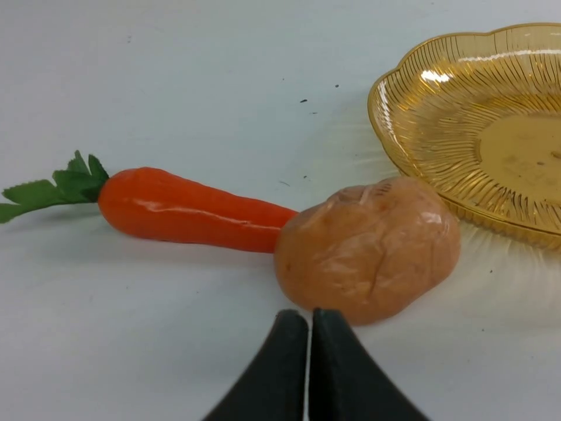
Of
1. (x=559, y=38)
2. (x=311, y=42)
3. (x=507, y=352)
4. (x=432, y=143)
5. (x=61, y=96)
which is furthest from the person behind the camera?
(x=311, y=42)

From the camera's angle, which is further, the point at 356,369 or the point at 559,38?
the point at 559,38

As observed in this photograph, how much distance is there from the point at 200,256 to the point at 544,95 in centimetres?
28.0

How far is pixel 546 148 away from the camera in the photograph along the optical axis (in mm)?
347

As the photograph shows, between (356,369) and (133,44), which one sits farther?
(133,44)

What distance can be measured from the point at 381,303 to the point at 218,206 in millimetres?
109

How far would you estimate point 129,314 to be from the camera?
275 mm

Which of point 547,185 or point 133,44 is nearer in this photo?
point 547,185

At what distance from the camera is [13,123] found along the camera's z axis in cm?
42.4

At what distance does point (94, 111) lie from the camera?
16.94 inches

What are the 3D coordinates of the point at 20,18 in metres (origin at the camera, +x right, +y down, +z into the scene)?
(-0.284, -0.210, 0.592)

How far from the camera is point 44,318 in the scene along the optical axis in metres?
0.277

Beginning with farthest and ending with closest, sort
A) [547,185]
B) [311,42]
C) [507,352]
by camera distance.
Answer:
[311,42] → [547,185] → [507,352]

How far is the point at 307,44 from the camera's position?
50.6 cm

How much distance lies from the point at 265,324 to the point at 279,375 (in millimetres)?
181

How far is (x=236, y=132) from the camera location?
1.301 ft

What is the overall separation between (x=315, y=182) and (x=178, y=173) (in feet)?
0.309

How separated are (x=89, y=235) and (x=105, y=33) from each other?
1.002 ft

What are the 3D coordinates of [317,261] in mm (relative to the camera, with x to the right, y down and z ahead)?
(16, 21, 223)

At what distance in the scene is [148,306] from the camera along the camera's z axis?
27.8 centimetres

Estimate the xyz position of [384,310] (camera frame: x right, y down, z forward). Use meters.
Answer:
(0.046, 0.044, 0.230)

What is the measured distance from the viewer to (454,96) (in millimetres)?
388

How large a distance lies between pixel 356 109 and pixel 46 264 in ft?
0.805
